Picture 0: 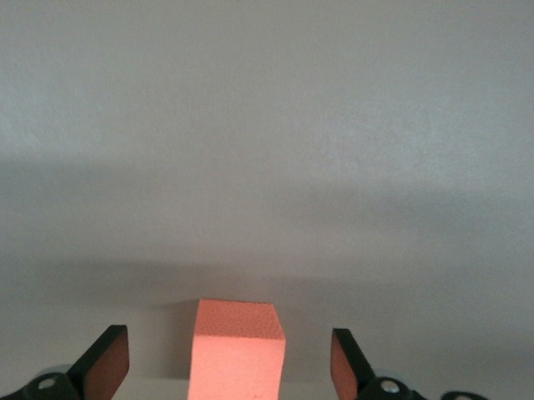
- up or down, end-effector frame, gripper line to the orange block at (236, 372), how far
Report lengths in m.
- down 0.045 m
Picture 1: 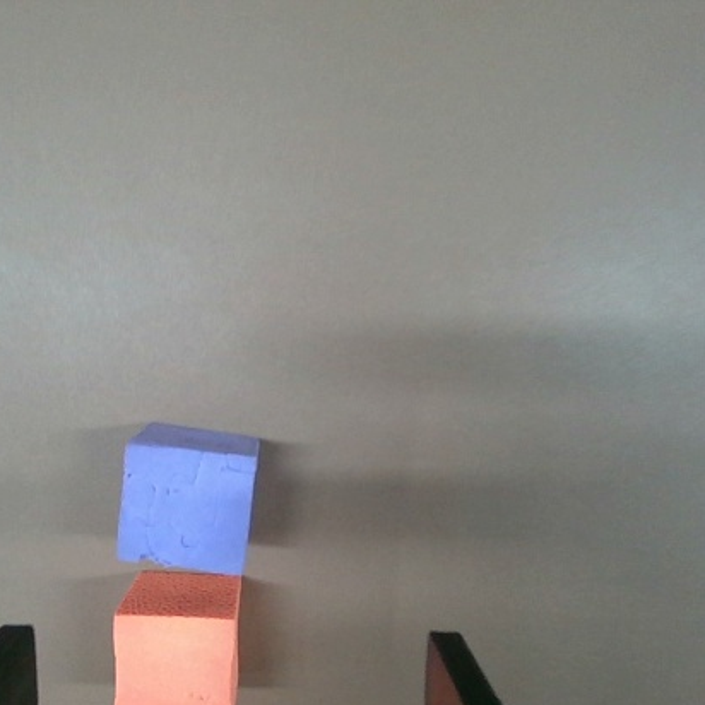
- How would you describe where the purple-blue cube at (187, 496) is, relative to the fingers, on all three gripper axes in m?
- left 0.031 m, then up 0.012 m, then forward 0.151 m
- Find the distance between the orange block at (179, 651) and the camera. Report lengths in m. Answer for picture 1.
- 0.323 m
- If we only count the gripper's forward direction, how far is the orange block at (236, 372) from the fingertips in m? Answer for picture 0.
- 0.056 m
